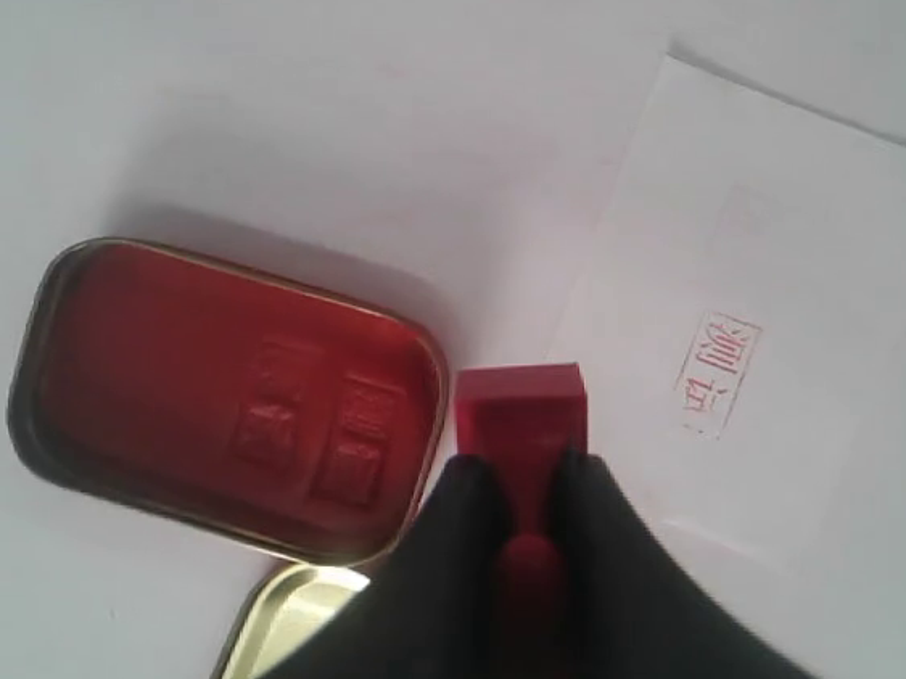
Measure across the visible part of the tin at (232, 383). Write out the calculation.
Actual span ~ 8.3 cm
Endpoints: (191, 524), (264, 274)
Span in the image = sqrt((264 - 191)**2 + (524 - 274)**2) = 260 px
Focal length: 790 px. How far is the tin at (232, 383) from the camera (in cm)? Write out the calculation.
Distance from the camera = focal length * actual span / span in the image = 790 * 8.3 / 260 = 25.2 cm
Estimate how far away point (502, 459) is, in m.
0.113
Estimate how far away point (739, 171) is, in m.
0.260
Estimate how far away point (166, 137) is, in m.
0.272
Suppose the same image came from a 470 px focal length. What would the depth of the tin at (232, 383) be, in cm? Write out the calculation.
Distance from the camera = focal length * actual span / span in the image = 470 * 8.3 / 260 = 15.0 cm
